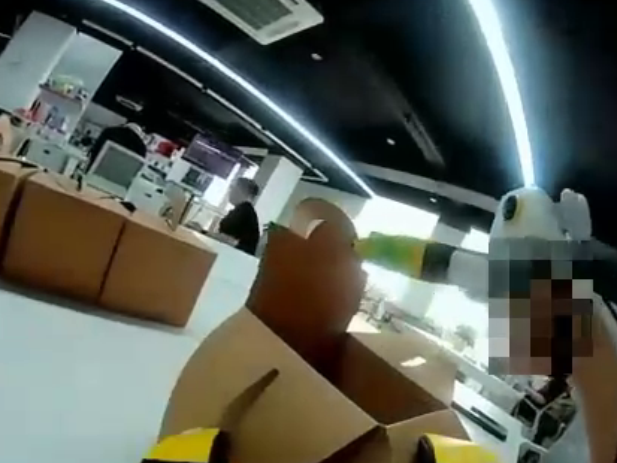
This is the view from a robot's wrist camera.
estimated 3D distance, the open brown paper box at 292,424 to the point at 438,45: 268.6 centimetres
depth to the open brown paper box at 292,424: 9.9 centimetres
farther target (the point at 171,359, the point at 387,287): the point at 387,287
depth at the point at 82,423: 10.2 centimetres
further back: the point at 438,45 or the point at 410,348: the point at 438,45
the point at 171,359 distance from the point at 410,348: 19.3 centimetres
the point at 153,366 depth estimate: 19.1 centimetres
